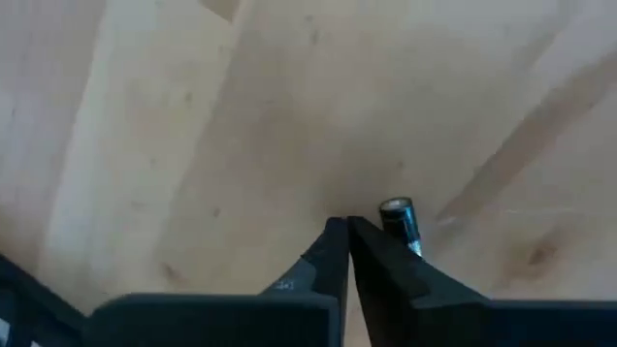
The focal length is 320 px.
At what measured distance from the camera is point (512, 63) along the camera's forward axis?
72 millimetres

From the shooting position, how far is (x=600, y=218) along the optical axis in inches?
3.01

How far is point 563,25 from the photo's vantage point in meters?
0.067

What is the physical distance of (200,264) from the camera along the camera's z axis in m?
0.116

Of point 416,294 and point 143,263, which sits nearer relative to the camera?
point 416,294

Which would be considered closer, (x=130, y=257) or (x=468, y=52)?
(x=468, y=52)

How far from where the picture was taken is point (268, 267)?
0.109 metres

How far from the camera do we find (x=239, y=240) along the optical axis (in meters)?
0.109

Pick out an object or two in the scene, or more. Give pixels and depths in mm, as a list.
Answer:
- battery [401, 221]: 86 mm

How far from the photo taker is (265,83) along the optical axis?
8.8cm

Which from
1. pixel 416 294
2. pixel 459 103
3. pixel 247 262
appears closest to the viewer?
pixel 416 294

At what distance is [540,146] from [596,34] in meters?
0.025

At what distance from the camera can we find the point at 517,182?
0.079m

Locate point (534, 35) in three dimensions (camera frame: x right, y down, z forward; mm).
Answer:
(50, -31, 69)

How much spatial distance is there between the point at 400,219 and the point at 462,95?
0.117 ft

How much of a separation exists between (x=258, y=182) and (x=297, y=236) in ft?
0.071

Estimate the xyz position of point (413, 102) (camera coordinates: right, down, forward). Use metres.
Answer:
(0.027, -0.018, 0.080)

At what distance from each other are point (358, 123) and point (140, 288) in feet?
0.366
